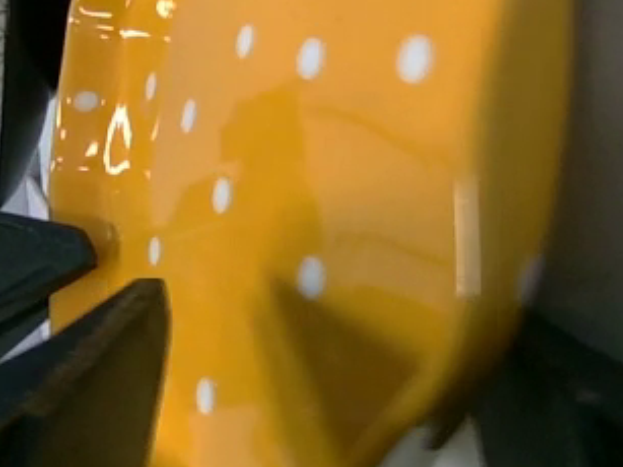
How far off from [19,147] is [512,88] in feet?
0.889

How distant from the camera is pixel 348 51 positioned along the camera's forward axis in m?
0.134

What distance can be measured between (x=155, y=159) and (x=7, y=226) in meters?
0.050

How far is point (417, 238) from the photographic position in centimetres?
11.6

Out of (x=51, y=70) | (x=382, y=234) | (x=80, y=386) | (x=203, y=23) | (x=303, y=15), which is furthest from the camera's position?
(x=51, y=70)

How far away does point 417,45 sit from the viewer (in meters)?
0.117

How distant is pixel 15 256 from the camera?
22.7cm

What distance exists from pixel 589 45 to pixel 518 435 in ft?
0.198

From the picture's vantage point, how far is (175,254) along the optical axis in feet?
0.654

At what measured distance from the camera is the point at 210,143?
186mm

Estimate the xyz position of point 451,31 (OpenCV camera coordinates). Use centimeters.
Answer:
(1.9, -2.8, 11.0)

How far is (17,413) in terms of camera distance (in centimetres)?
8.5

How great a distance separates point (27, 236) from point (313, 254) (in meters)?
0.119

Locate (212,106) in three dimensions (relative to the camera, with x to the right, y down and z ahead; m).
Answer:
(-0.023, -0.030, 0.185)

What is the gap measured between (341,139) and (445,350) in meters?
0.045

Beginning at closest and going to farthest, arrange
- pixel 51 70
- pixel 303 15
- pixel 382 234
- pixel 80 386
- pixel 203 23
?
pixel 80 386, pixel 382 234, pixel 303 15, pixel 203 23, pixel 51 70

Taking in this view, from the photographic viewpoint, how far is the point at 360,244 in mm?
129

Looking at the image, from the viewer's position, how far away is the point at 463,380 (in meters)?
0.107

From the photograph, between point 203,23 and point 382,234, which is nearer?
point 382,234

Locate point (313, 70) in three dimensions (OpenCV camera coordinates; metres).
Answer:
(0.000, -0.030, 0.145)

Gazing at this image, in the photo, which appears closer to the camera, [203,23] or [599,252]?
[599,252]

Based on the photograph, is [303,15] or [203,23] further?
[203,23]
